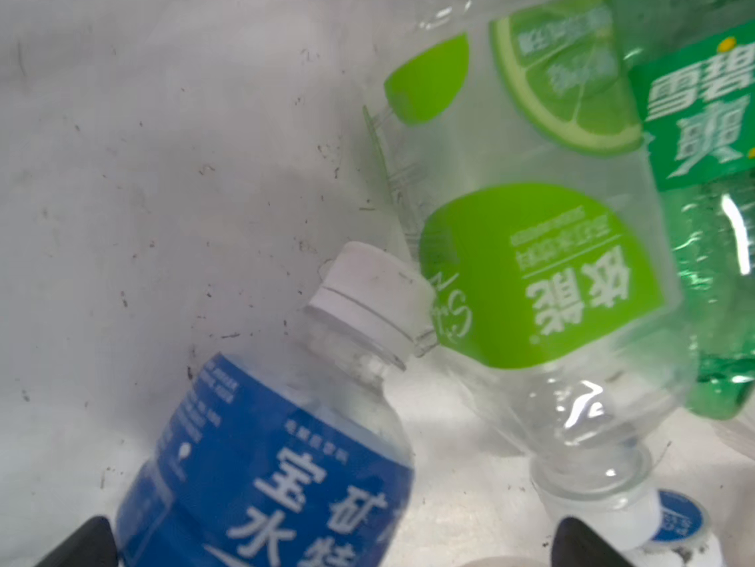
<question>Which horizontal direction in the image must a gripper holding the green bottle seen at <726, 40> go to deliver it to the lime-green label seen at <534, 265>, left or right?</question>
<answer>left</answer>
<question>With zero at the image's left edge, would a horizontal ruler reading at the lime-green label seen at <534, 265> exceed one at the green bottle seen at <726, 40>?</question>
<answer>no</answer>
